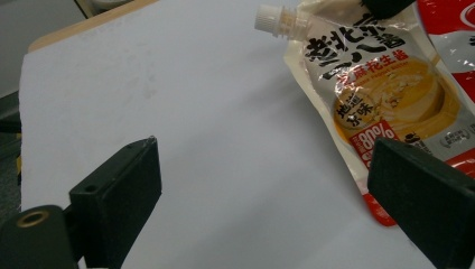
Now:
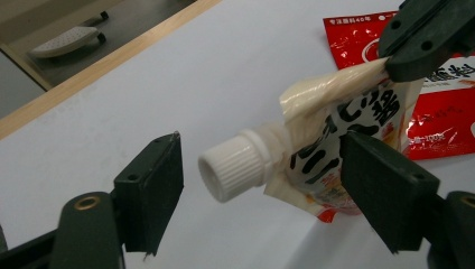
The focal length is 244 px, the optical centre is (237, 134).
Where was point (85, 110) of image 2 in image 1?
[125, 32]
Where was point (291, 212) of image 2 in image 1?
[331, 172]
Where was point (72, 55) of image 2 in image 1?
hidden
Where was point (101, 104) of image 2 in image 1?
[141, 29]
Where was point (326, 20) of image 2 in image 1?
out of view
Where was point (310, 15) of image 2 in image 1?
out of view
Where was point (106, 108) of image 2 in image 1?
[146, 33]
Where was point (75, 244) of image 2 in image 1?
on the gripper
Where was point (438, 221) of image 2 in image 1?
on the gripper
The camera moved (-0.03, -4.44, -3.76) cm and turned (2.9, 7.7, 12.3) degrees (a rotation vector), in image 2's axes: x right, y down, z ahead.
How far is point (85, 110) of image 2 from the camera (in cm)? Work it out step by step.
Match in image 1: (125, 32)
Lens distortion: small
Without the rotation = (125, 32) rotated by (-2.9, -7.7, -12.3) degrees = (65, 70)
Parallax in y = 70 - 110 = -40 px
Pixels from centre = 70 - 134 = -64 px
Depth = (focal length * move down - pixels from centre * move ahead) / parallax = (244 * (-4.44) - (-64) * (-3.76)) / (-40) = (-1083.36 - 240.64) / (-40) = -1324 / (-40) = 33.1 cm
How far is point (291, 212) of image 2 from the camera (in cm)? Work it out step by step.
Match in image 1: (331, 172)
Lens distortion: small
Without the rotation = (331, 172) rotated by (-2.9, -7.7, -12.3) degrees = (303, 166)
Parallax in y = 166 - 212 = -46 px
Pixels from centre = 166 - 134 = 32 px
Depth = (focal length * move down - pixels from centre * move ahead) / parallax = (244 * (-4.44) - 32 * (-3.76)) / (-46) = (-1083.36 - (-120.32)) / (-46) = -963.04 / (-46) = 20.9 cm
